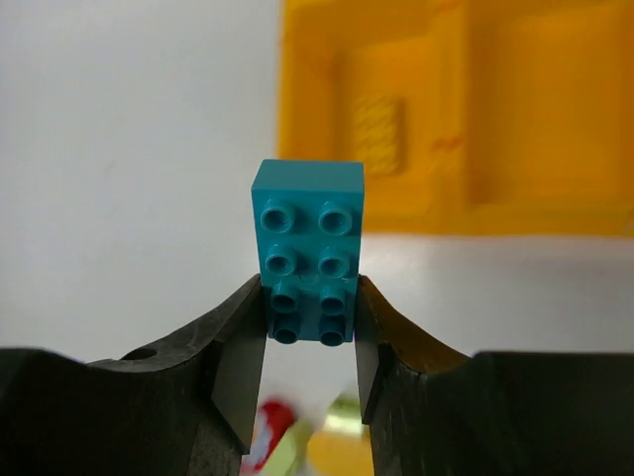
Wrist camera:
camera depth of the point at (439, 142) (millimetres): 242
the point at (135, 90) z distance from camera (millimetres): 457
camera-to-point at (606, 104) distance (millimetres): 271
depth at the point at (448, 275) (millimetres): 309
